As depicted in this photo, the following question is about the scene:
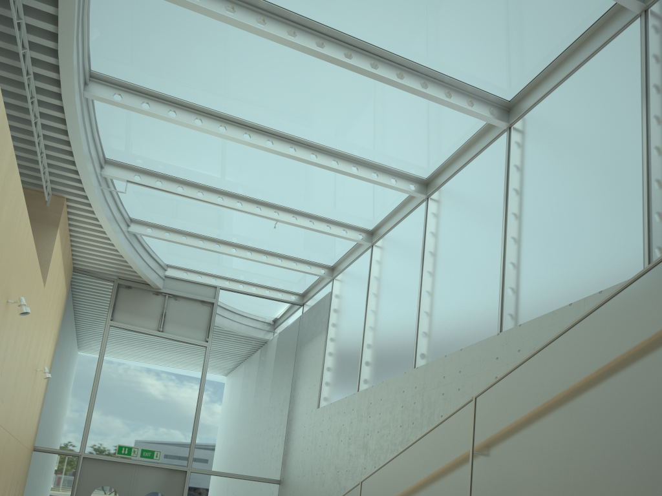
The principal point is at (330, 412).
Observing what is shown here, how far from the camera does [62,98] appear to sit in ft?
18.9

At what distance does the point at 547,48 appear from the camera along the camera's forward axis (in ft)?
17.9

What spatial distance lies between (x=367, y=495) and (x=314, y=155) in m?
5.09

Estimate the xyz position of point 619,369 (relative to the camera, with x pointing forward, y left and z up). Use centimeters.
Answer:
(244, -128, 19)

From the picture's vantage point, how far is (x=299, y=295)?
1250cm

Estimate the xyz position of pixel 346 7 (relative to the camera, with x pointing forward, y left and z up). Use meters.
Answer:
(5.12, -0.15, 3.78)

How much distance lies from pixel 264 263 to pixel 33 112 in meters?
4.92

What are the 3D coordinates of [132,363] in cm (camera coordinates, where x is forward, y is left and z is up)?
(1083, 392, 95)

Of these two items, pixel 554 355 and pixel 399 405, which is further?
pixel 399 405

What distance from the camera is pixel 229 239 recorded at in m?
10.0

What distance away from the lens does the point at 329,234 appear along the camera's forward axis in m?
9.14

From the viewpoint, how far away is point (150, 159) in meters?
7.71

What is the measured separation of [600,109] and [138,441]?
29.6ft

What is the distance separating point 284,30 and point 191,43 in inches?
42.0

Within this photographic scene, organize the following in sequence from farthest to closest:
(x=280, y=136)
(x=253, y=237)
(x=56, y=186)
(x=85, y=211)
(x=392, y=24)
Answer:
1. (x=253, y=237)
2. (x=85, y=211)
3. (x=56, y=186)
4. (x=280, y=136)
5. (x=392, y=24)

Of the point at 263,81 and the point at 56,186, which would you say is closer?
the point at 263,81

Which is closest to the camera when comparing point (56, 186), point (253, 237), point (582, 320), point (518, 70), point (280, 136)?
point (582, 320)

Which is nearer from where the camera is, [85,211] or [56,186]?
[56,186]

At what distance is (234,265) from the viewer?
1117 centimetres

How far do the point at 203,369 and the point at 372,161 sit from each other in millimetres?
5634

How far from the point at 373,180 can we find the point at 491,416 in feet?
17.7

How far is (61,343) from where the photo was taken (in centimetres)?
1038

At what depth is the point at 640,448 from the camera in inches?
89.3
